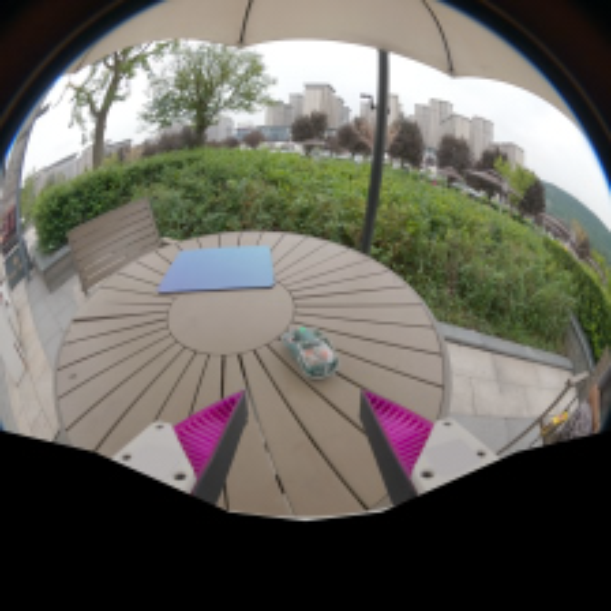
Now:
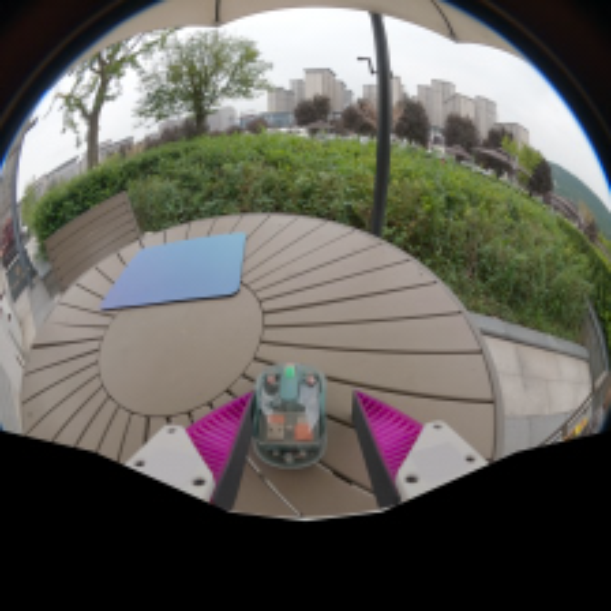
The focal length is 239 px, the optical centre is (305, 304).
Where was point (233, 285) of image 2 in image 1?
[268, 280]
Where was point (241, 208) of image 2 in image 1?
[242, 223]
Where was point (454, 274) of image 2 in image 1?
[434, 290]
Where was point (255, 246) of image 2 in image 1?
[278, 257]
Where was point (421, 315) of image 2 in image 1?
[394, 304]
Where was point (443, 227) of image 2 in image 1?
[426, 248]
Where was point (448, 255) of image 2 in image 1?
[429, 273]
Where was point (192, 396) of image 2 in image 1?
[254, 342]
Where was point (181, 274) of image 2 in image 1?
[227, 271]
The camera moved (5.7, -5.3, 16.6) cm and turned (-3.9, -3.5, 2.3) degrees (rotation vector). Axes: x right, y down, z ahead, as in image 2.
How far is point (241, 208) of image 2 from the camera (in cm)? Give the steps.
Match in image 1: (242, 223)
Lens distortion: too large to triangulate
Depth by eye ≈ 184.2 cm
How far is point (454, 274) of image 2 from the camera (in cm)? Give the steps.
Match in image 1: (434, 290)
Lens distortion: too large to triangulate
Depth by eye ≈ 150.4 cm
